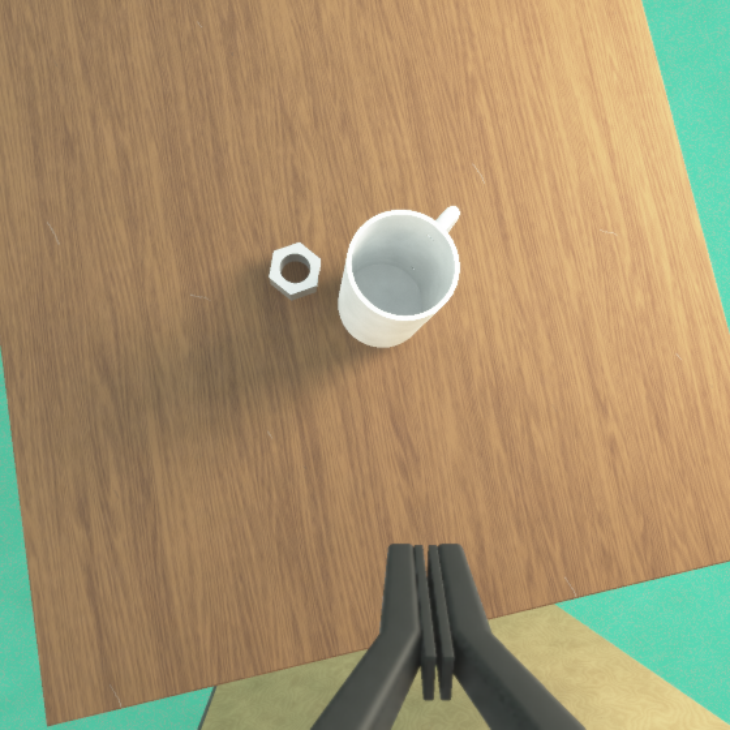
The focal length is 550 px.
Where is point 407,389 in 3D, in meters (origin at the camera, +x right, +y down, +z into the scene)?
(0.036, 0.020, 0.464)

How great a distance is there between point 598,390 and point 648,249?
0.457 feet

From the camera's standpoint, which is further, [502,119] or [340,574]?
[502,119]

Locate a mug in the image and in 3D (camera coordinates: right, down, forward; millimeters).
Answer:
[398, 275], at (28, -76, 471)

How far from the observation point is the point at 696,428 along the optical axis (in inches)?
19.08

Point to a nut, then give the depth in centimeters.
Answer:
[288, 257], 45.4 centimeters

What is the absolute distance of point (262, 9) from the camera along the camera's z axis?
494 millimetres

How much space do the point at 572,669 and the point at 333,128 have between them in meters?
0.789

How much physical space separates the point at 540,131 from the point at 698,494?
1.152 ft

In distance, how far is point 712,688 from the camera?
1.395m

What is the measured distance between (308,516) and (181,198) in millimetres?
284

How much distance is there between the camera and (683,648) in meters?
1.400

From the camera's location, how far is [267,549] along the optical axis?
43.7cm

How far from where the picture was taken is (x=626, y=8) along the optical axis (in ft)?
1.741

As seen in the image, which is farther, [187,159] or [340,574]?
[187,159]

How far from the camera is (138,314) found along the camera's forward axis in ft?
1.475

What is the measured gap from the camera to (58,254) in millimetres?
449

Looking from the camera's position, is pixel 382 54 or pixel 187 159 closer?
pixel 187 159

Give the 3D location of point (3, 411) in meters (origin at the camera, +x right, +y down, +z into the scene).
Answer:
(-0.858, 0.110, 1.311)
